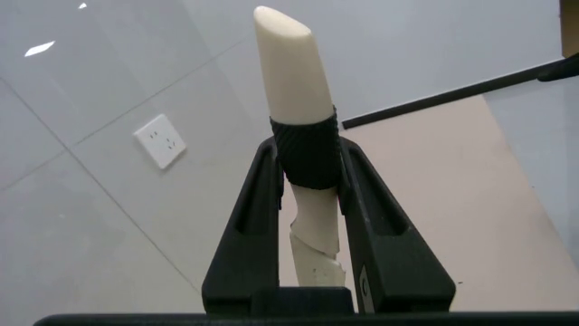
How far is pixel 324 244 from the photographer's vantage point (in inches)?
5.23
